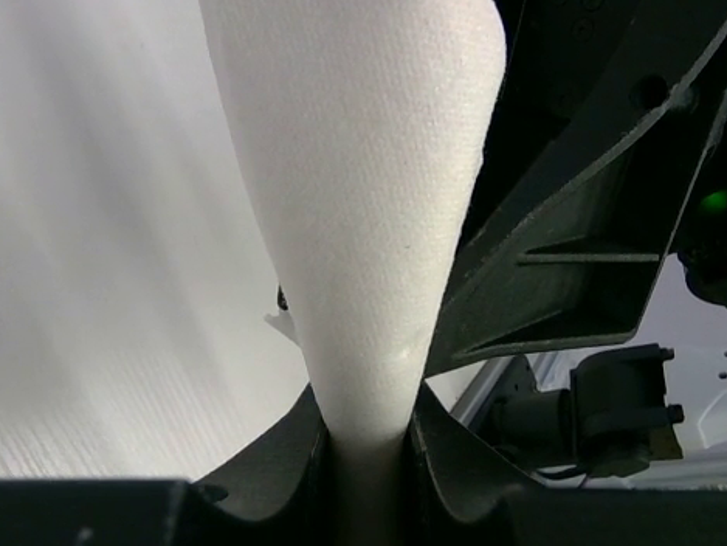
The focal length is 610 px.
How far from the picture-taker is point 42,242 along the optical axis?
0.813 feet

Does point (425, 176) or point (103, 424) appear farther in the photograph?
point (103, 424)

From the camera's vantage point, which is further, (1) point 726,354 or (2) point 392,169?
(1) point 726,354

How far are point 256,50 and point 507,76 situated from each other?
118mm

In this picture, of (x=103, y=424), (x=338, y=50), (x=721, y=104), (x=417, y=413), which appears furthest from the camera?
(x=103, y=424)

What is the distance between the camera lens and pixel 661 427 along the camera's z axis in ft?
1.318

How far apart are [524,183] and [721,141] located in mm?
140

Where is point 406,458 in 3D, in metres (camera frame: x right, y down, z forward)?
(0.008, 0.032, 0.104)

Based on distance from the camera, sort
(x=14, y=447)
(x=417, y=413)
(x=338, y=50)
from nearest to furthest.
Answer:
(x=338, y=50) → (x=417, y=413) → (x=14, y=447)

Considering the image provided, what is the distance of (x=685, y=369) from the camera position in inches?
16.33

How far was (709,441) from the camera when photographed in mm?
396

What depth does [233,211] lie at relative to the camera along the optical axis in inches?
13.41

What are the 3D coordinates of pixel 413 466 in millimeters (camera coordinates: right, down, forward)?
(8, 30, 93)

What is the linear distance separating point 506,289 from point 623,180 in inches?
2.00

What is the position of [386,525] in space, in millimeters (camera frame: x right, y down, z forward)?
(4, 43, 101)

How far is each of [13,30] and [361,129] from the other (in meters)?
0.250

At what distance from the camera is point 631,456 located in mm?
409

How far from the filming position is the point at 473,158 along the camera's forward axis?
91 millimetres

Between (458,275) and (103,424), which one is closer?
(458,275)

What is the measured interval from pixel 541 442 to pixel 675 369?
11.3 cm

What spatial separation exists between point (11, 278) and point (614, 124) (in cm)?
21.7

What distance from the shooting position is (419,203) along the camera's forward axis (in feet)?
0.282

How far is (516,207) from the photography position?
0.130 metres
